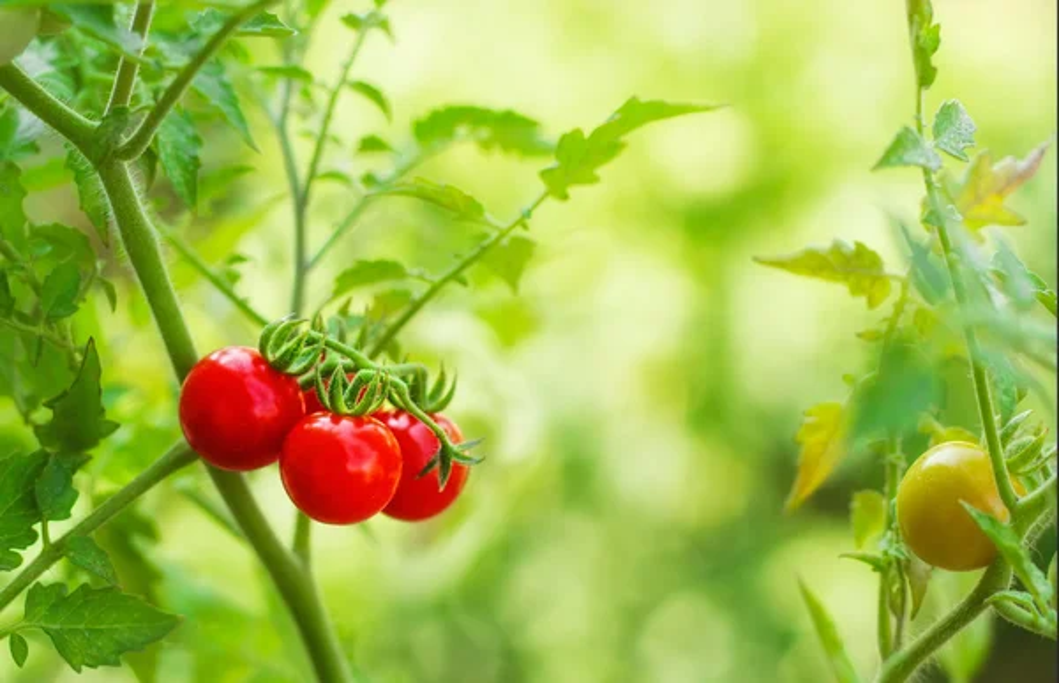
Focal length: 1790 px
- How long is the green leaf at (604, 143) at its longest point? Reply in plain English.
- I make the green leaf at (604, 143) about 4.1 cm.
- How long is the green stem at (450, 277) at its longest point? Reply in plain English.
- I make the green stem at (450, 277) about 5.5 cm.
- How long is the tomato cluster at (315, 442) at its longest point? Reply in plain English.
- I make the tomato cluster at (315, 442) about 6.1 cm.
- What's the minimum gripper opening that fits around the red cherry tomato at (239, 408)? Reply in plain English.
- Something like 2.6 cm.
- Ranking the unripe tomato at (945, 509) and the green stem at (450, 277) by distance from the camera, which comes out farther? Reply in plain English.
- The green stem sits farther back.
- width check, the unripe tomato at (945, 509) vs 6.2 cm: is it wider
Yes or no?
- No
